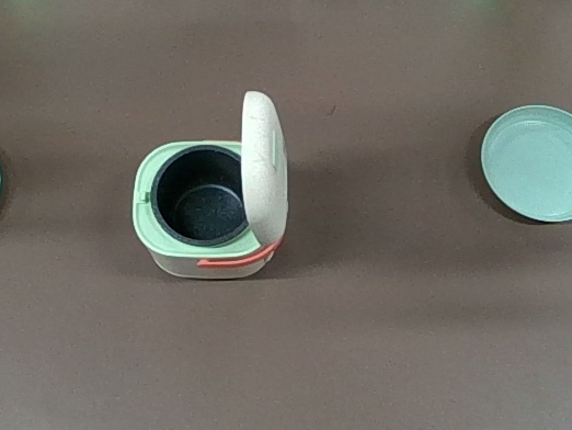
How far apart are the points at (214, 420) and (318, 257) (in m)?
0.286
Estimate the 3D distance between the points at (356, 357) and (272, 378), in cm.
12.7
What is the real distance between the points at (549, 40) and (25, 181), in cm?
90.7
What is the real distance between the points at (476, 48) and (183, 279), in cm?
63.2
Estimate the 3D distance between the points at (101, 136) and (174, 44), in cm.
20.7
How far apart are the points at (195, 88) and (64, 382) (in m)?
0.514
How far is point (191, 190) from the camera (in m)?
1.066
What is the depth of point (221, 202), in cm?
105.8
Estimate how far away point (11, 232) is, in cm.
113.3
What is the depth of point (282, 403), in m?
1.029
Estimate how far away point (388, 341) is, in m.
1.059
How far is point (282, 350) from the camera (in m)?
1.057
